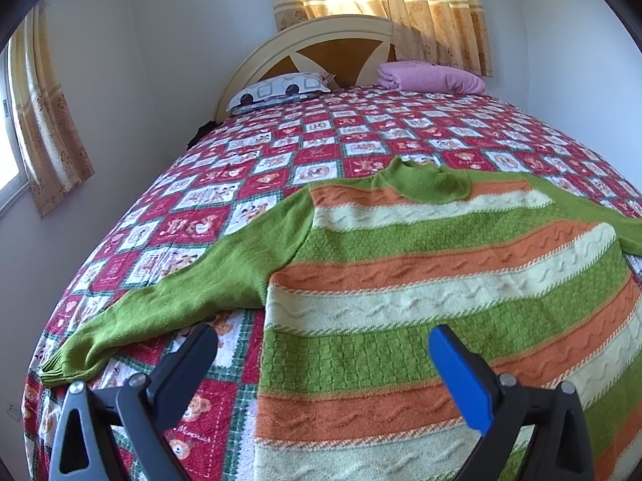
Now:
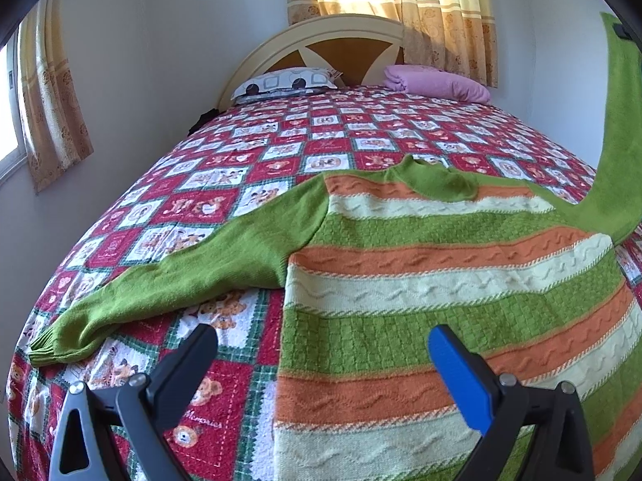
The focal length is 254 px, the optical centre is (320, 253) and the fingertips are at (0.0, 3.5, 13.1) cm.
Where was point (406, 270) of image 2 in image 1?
[389, 283]
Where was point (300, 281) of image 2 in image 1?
[279, 301]
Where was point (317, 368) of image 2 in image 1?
[295, 387]
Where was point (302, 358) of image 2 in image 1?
[280, 378]
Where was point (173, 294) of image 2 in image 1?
[165, 318]
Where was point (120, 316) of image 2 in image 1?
[119, 339]
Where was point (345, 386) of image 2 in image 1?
[321, 405]
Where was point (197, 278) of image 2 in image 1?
[187, 301]
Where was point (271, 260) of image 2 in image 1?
[254, 280]
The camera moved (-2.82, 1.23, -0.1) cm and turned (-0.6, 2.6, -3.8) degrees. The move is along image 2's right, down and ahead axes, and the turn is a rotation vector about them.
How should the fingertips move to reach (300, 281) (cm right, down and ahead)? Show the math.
Same point in image 1: (279, 301)
Lens distortion: small
With the camera's turn undone = (279, 301) rotated by (0.6, -2.6, 3.8) degrees = (264, 295)
Parallax in x = 264 - 300 = -36 px
Pixels from centre = 264 - 320 = -56 px
Depth = (focal length * move right - pixels from centre * move ahead) / parallax = (254 * (-2.82) - (-56) * (-0.1)) / (-36) = (-716.28 - 5.6) / (-36) = -721.88 / (-36) = 20.1 cm
Right of the camera = (x - centre x) * depth / focal length = (300 - 320) * 20.1 / 254 = -1.6 cm
Down from the camera = (y - centre y) * depth / focal length = (281 - 253) * 20.1 / 254 = 2.2 cm
From the fingertips = (right, down, depth) - fingertips = (-1.6, 2.2, 20.1) - (0.0, 3.5, 13.1) = (-1.6, -1.3, 7.0) cm
Is that point where the fingertips would close? no
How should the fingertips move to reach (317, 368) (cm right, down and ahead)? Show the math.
Same point in image 1: (295, 387)
Lens distortion: too large to triangulate
Depth ≈ 15.5 cm
Right of the camera ≈ -0.2 cm
Down from the camera ≈ 7.6 cm
From the fingertips = (right, down, depth) - fingertips = (-0.2, 7.6, 15.5) - (0.0, 3.5, 13.1) = (-0.2, 4.1, 2.4) cm
Is that point where the fingertips would close? no
